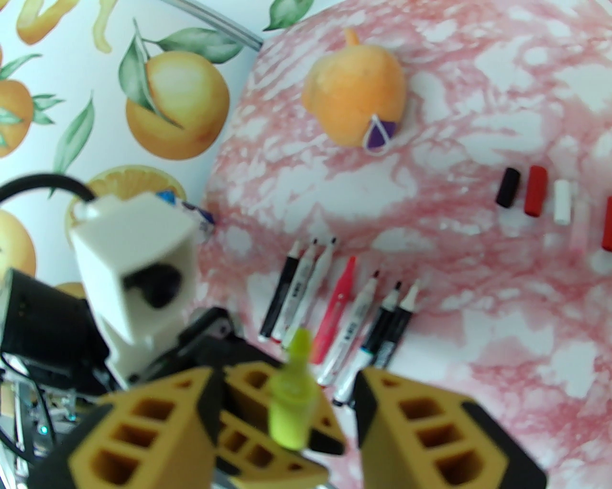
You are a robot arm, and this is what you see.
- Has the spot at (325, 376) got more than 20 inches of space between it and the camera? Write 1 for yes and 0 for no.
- 0
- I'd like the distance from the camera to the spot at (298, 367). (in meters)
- The camera is 0.088 meters from the spot at (298, 367).
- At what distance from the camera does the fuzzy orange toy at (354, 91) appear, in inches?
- Around 10.4 inches.
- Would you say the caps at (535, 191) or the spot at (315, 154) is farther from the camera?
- The spot at (315, 154).
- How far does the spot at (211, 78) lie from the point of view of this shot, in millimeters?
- 723 millimeters from the camera.
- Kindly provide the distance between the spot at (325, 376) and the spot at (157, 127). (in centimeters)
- About 63.9 centimeters.
